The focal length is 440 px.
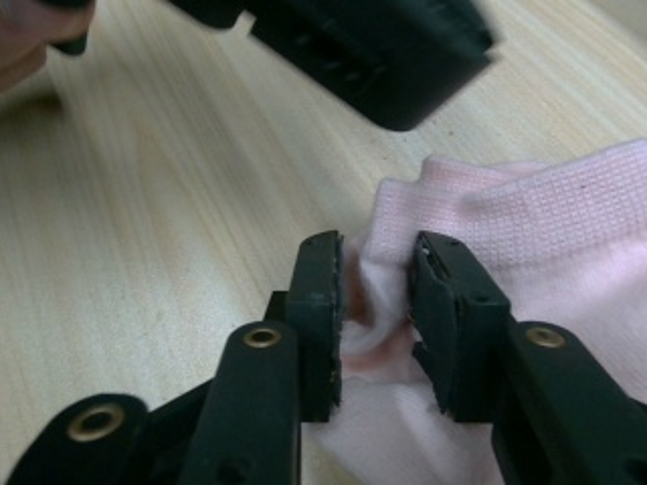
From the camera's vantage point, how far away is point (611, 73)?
138 mm

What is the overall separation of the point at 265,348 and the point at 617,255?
7.3 cm

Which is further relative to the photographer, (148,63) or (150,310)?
(148,63)

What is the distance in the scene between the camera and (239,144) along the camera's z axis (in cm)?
14.4

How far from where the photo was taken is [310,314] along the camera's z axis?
69mm

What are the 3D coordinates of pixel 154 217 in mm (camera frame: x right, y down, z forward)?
(-52, -8, 137)

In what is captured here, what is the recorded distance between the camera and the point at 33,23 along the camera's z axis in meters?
0.072

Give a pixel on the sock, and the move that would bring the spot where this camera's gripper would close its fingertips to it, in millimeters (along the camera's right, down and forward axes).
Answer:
(561, 263), offset (36, -2, -23)

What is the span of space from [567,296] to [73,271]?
13.3cm

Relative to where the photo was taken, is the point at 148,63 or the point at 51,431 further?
the point at 148,63

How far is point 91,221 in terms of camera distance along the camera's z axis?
0.457 feet

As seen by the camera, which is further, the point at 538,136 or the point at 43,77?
the point at 43,77

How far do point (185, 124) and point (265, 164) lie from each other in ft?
0.111

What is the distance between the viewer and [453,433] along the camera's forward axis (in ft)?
0.278

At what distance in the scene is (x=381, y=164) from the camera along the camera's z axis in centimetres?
13.5

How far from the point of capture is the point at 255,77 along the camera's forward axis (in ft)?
0.508

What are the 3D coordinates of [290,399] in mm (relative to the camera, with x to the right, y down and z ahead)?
(-4, 19, 53)
